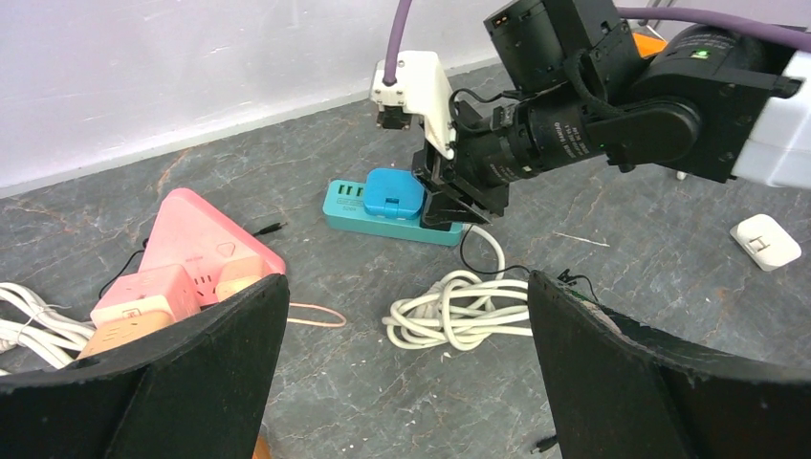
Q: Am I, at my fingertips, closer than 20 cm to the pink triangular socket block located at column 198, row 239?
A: no
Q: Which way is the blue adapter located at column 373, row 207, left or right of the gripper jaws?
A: left
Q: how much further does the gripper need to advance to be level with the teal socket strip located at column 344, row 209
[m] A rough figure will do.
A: 0.23
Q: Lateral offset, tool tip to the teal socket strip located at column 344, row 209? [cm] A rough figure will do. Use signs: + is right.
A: -7
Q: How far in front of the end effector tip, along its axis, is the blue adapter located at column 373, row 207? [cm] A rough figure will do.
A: 23
